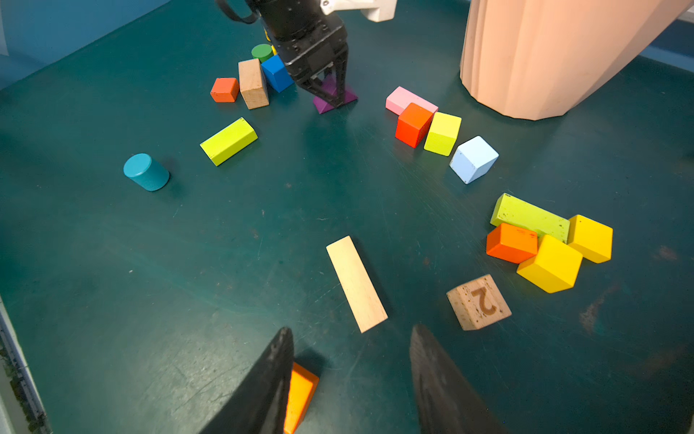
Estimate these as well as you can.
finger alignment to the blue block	left by 10.1cm and up by 8.8cm
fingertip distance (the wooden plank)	12.1cm
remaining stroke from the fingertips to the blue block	31.1cm
